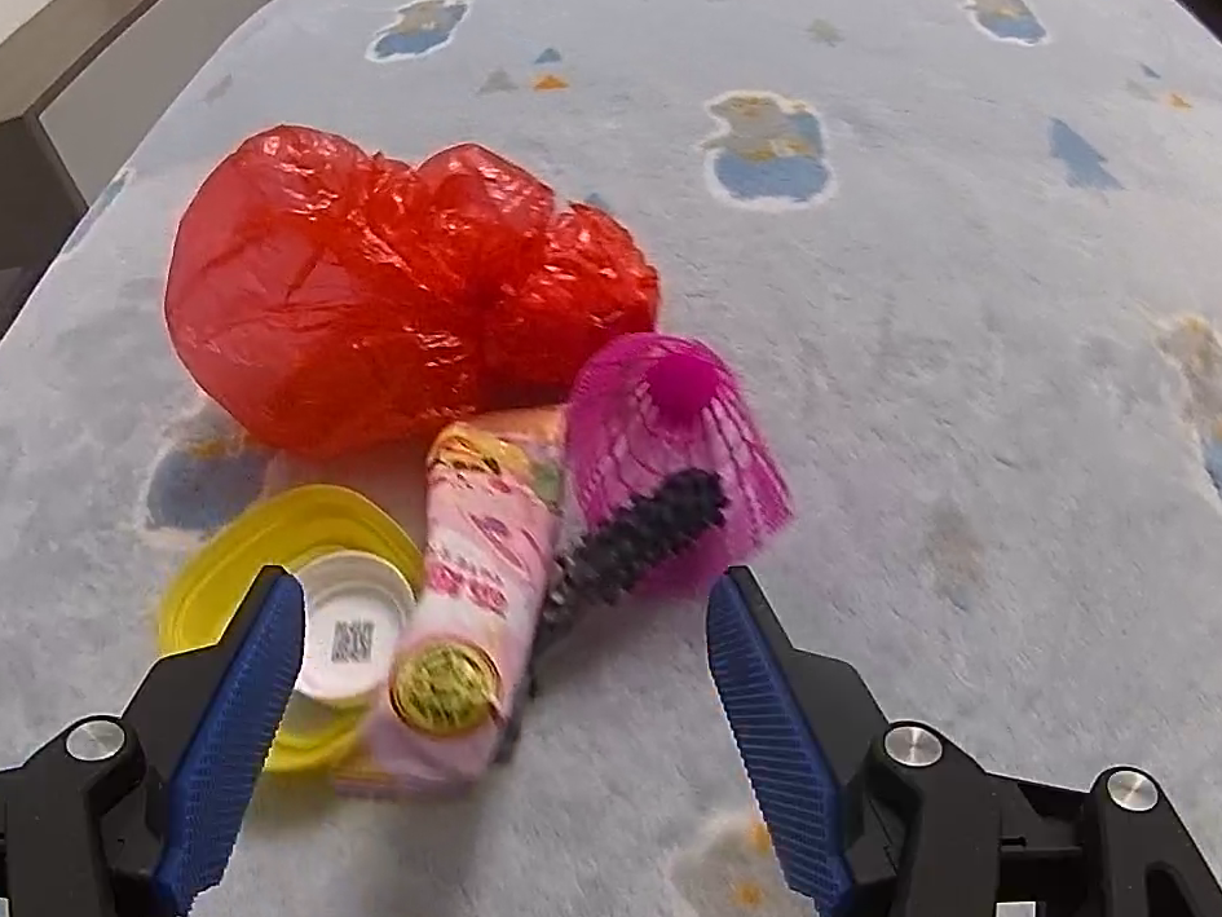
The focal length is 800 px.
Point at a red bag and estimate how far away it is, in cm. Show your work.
Pixel: (353, 299)
Endpoints: (168, 277), (652, 327)
Apparent size = sqrt((652 - 168)^2 + (327 - 277)^2) = 487 px
Physical size: about 14.5 cm
Distance from the camera = focal length * physical size / apparent size = 800 * 14.5 / 487 = 23.8 cm
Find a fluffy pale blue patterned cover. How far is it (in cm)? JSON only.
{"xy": [1143, 468], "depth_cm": 18.5}
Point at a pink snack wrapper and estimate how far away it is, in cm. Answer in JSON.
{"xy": [497, 468], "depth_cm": 19.4}
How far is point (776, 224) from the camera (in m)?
0.278
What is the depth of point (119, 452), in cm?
26.6
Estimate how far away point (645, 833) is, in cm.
16.1
